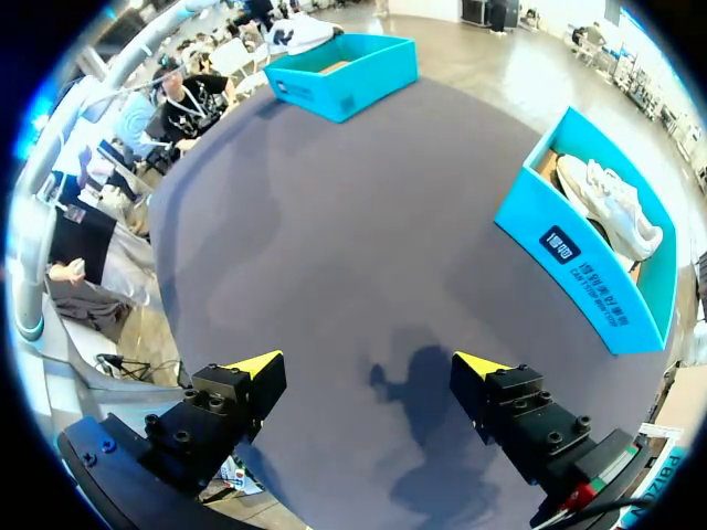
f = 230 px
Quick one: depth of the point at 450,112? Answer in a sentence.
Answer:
The estimated depth of the point at 450,112 from the camera is 0.437 m.
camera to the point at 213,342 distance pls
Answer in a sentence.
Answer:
The camera sees the point at 213,342 at a depth of 0.366 m.
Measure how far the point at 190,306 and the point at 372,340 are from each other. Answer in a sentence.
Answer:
Going straight from the point at 190,306 to the point at 372,340 covers 0.410 m.
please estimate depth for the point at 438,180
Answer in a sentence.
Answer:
The depth of the point at 438,180 is 0.384 m.
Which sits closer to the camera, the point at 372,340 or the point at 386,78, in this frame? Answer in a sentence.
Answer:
The nearer to the camera, of the point at 372,340 and the point at 386,78, is the point at 372,340.
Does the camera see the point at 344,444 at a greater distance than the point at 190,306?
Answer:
no
